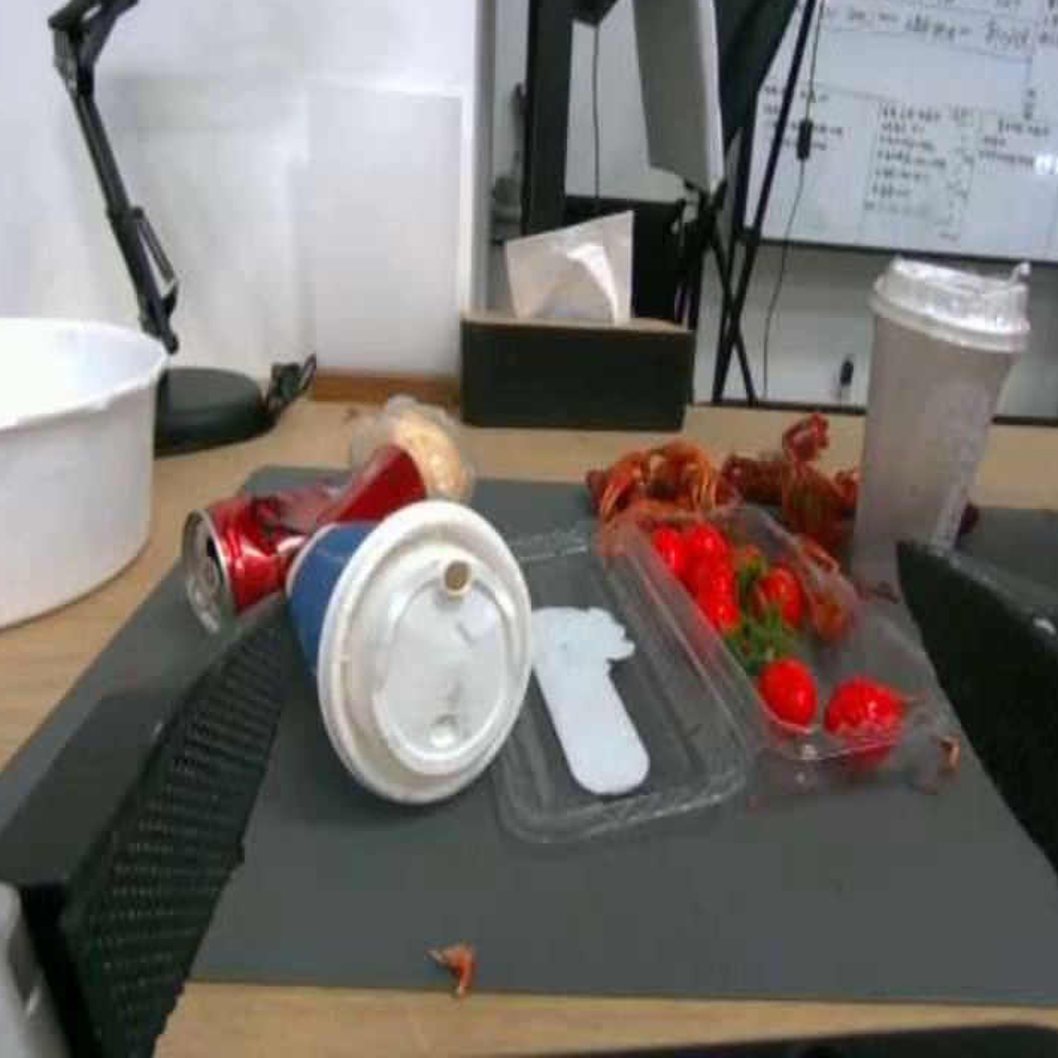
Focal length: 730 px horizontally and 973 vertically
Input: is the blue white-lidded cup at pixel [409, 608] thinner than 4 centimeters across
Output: no
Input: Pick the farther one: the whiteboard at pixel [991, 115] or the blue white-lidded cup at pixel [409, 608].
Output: the whiteboard
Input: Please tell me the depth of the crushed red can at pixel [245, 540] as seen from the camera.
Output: 36.5 centimeters
